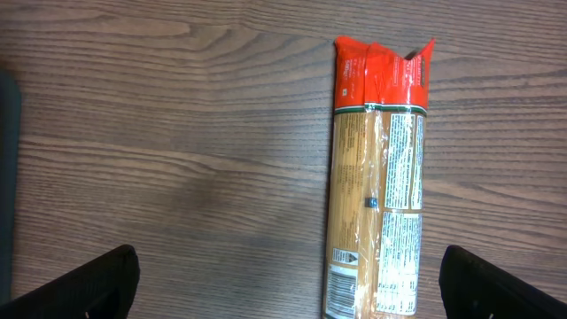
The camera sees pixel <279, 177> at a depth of 271 millimeters.
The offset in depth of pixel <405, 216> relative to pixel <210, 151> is -47 millimeters.
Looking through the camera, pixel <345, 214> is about 237 millimeters away.
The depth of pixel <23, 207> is 274 millimeters.
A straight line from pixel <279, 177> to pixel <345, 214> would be 71 millimeters long.
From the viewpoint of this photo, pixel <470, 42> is 272 millimeters away.
